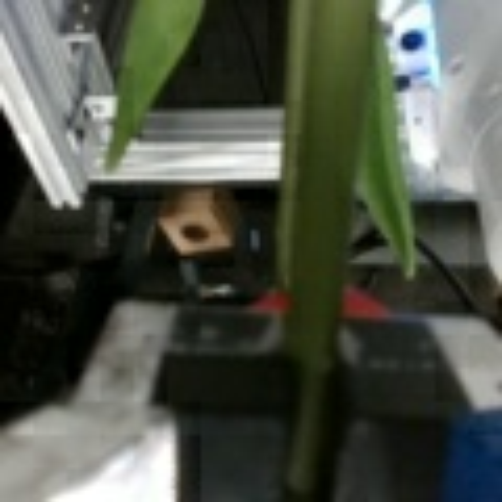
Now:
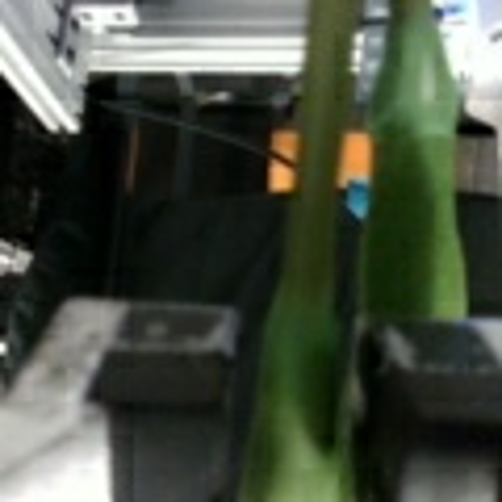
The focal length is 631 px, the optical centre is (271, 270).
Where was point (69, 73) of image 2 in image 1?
[76, 149]
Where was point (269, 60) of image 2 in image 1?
[261, 163]
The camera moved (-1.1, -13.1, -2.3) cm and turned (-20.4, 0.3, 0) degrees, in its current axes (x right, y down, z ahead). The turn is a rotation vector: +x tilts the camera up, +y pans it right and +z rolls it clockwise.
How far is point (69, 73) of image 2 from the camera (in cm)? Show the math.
Match in image 1: (76, 149)
Lens distortion: small
Corrected for the turn = (76, 149) rotated by (20.4, -0.3, 0) degrees = (43, -113)
Shift in y = -113 - 73 = -186 px
Pixels from centre = -113 - 270 = -383 px
Depth = (focal length · move down - pixels from centre · move ahead) / shift = (631 · (-13.1) - (-383) · (-2.3)) / (-186) = (-8266.1 - 880.9) / (-186) = -9147 / (-186) = 49.2 cm
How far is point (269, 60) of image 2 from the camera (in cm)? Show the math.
Match in image 1: (261, 163)
Lens distortion: small
Corrected for the turn = (261, 163) rotated by (20.4, -0.3, 0) degrees = (256, -95)
Shift in y = -95 - 60 = -155 px
Pixels from centre = -95 - 270 = -365 px
Depth = (focal length · move down - pixels from centre · move ahead) / shift = (631 · (-13.1) - (-365) · (-2.3)) / (-155) = (-8266.1 - 839.5) / (-155) = -9105.6 / (-155) = 58.7 cm
